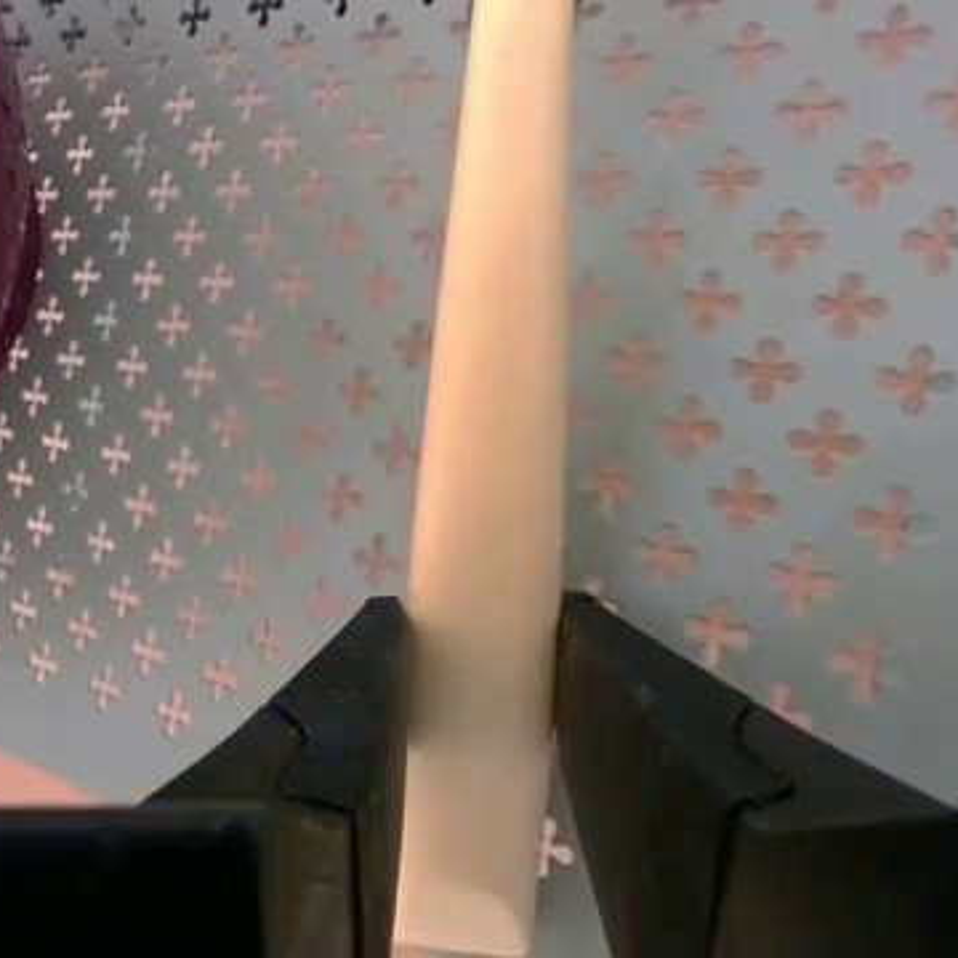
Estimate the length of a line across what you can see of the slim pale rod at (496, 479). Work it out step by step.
True size ≈ 1.8 cm
Edge pixels: (417, 475), (566, 483)
Size in pixels = √((566 - 417)² + (483 - 475)²) = 149 px
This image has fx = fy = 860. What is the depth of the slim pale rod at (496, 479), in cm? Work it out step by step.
Depth = focal length · true size / size in pixels = 860 · 1.8 / 149 = 10.4 cm
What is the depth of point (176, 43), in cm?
15.6
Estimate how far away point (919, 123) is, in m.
0.10
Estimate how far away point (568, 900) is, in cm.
10.8
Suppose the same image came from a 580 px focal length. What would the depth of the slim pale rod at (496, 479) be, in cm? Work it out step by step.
Depth = focal length · true size / size in pixels = 580 · 1.8 / 149 = 7.0 cm
